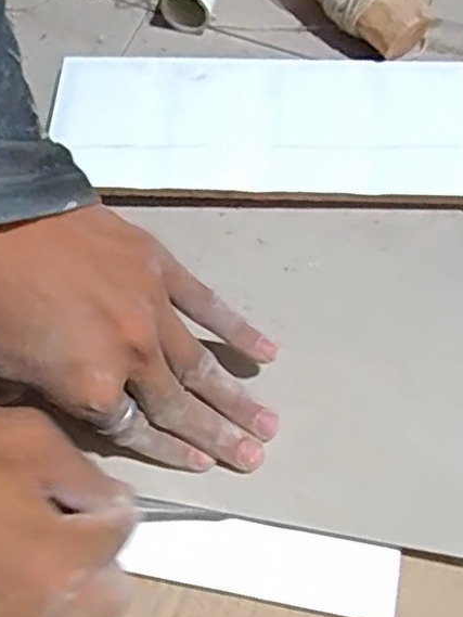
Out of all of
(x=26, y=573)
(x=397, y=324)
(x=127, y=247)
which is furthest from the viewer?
(x=397, y=324)

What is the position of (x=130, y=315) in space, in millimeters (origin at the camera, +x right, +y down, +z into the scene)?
(-41, 3, 289)

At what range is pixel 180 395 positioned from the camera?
327 millimetres

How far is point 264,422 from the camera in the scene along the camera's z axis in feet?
1.118

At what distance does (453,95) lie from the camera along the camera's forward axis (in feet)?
1.384

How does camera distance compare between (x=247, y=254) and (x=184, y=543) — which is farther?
(x=247, y=254)

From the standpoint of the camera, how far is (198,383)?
328 mm

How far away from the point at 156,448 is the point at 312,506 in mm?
79

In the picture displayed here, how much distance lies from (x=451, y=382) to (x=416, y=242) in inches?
3.30

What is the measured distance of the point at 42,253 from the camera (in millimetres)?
279

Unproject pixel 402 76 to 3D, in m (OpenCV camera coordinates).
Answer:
(0.104, -0.141, 0.432)

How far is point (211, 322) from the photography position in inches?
12.98

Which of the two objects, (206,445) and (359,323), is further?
(359,323)

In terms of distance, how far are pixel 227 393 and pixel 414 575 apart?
123mm

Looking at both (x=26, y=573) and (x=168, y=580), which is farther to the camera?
(x=168, y=580)

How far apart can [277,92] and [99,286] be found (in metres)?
0.207

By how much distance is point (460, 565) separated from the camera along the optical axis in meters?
0.332

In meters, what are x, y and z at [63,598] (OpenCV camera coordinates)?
(-0.055, 0.095, 0.234)

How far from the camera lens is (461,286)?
39.0cm

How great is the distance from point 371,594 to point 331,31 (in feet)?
1.099

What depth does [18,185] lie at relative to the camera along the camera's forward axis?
0.273m

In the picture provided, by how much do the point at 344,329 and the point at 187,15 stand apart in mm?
231

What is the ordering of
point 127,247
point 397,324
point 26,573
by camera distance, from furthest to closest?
point 397,324
point 127,247
point 26,573
